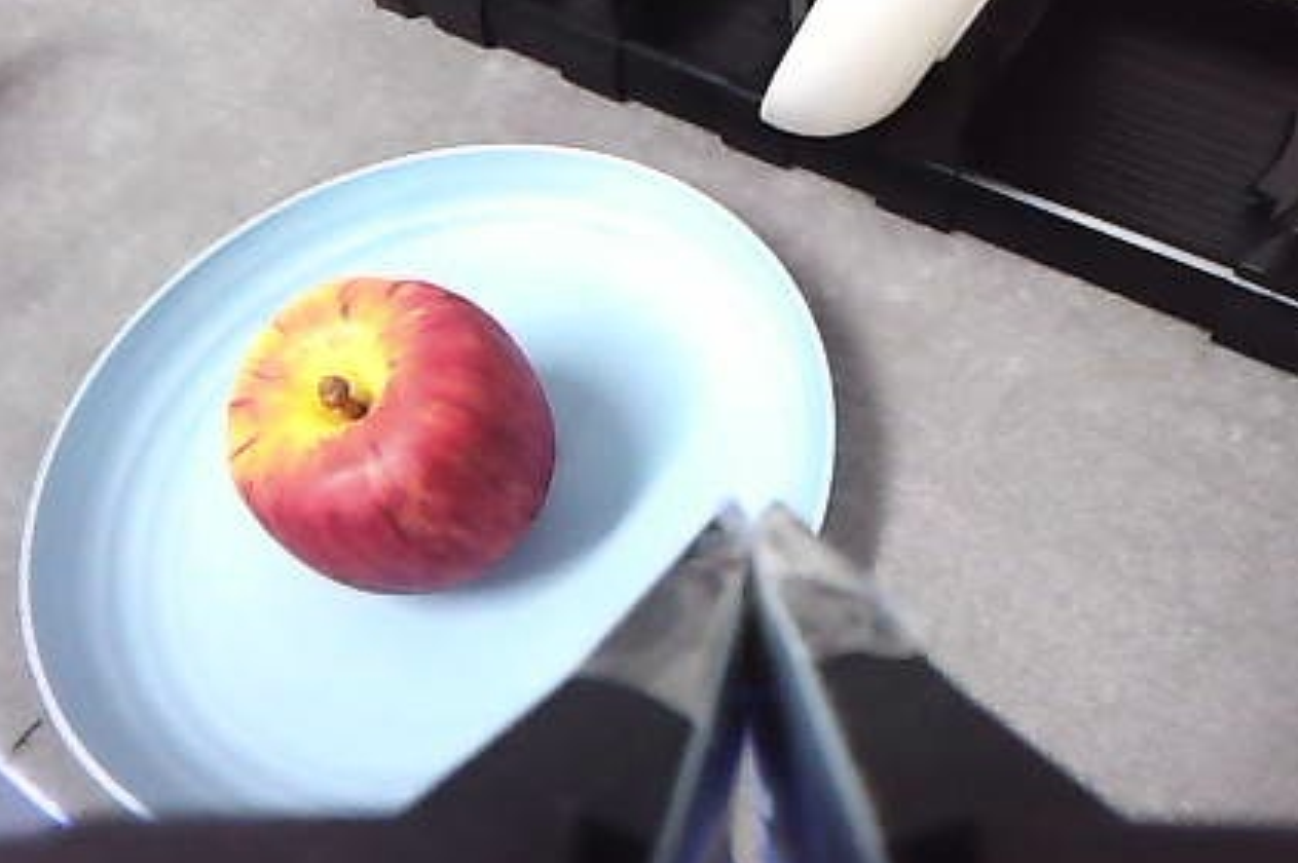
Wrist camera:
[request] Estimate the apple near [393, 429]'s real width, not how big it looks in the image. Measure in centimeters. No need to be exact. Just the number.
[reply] 7
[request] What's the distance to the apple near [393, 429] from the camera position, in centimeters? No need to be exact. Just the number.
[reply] 29
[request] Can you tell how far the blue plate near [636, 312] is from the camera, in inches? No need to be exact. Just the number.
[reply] 15
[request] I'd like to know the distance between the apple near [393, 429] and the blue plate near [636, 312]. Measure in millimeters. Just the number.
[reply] 102
